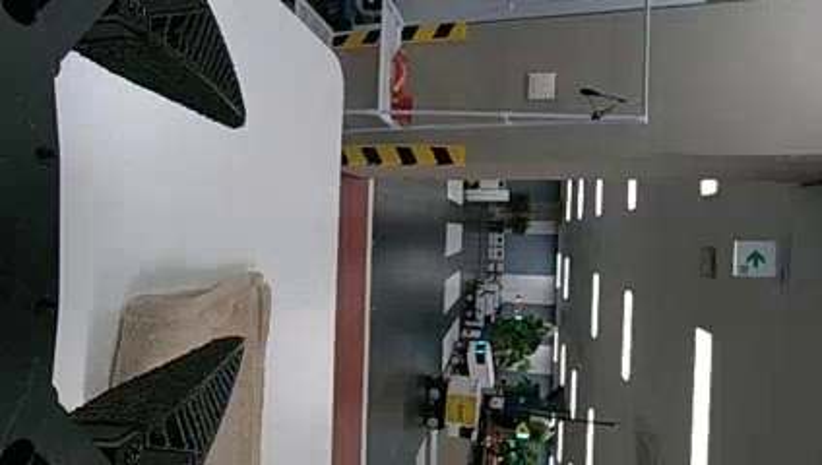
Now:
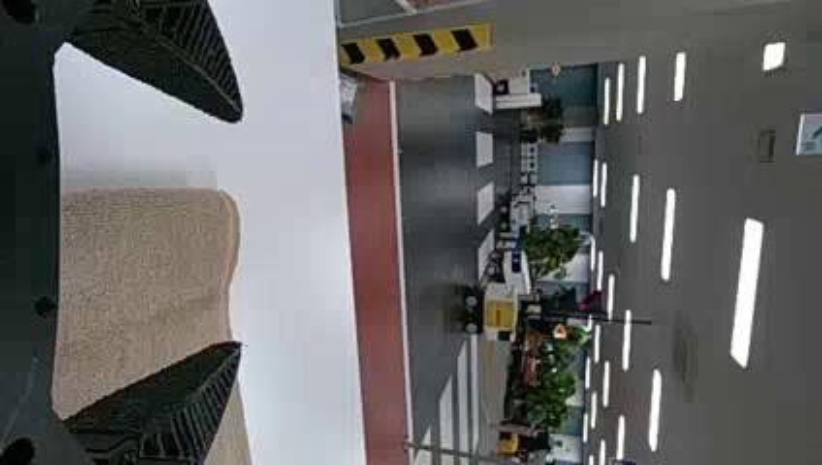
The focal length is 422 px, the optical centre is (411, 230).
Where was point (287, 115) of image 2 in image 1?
[293, 288]
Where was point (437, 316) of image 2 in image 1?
[398, 409]
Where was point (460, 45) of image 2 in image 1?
[437, 160]
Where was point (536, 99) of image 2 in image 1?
[503, 195]
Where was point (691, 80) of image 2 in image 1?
[642, 193]
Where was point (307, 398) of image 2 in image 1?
out of view
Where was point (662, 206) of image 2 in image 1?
[620, 306]
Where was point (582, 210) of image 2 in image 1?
[546, 300]
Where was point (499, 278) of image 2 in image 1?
[463, 369]
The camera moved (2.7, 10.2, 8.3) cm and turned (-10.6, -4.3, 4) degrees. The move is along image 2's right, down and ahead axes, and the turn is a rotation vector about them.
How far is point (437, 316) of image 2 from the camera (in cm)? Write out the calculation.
Same point in image 1: (398, 409)
Lens distortion: small
With the camera's turn undone = (398, 409) rotated by (10.6, 4.3, -4) degrees = (439, 322)
Shift in y = 322 − 316 = 6 px, too small to triangulate
Depth ≈ 440.5 cm
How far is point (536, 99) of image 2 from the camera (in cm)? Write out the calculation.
Same point in image 1: (503, 195)
Lens distortion: small
With the camera's turn undone = (503, 195) rotated by (10.6, 4.3, -4) degrees = (535, 105)
Shift in y = 105 − 99 = 6 px, too small to triangulate
Depth ≈ 842.1 cm
